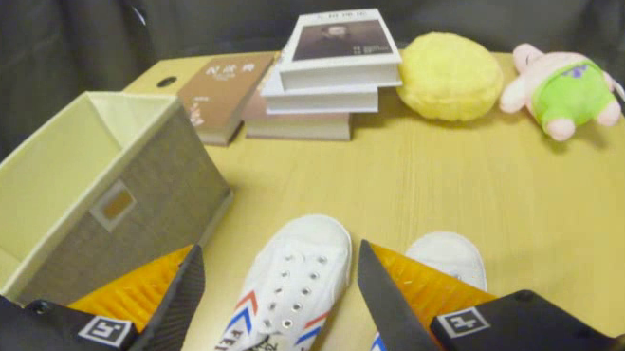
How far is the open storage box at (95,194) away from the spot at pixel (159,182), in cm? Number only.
7.1
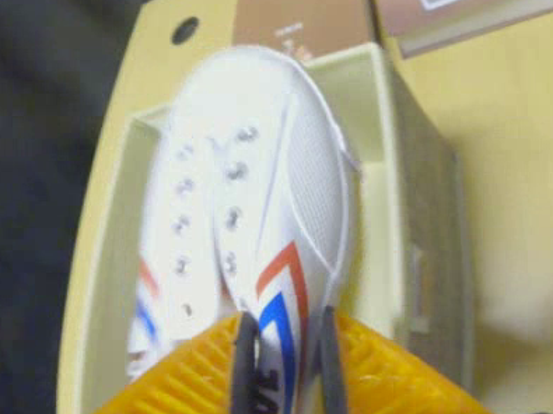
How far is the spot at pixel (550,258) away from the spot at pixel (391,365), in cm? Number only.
19.9
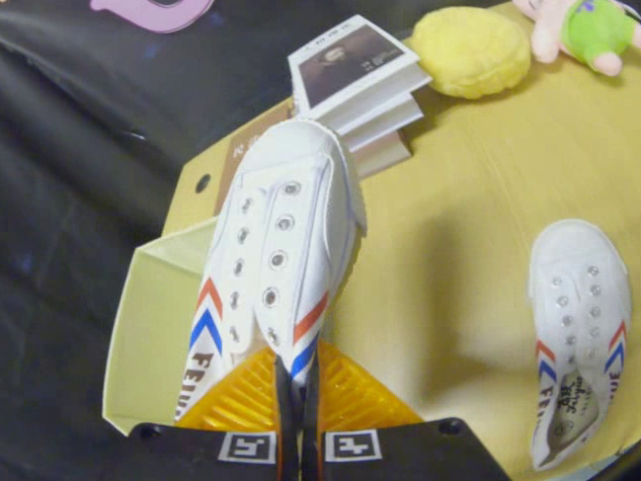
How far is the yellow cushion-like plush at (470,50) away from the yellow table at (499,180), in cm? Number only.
16.8
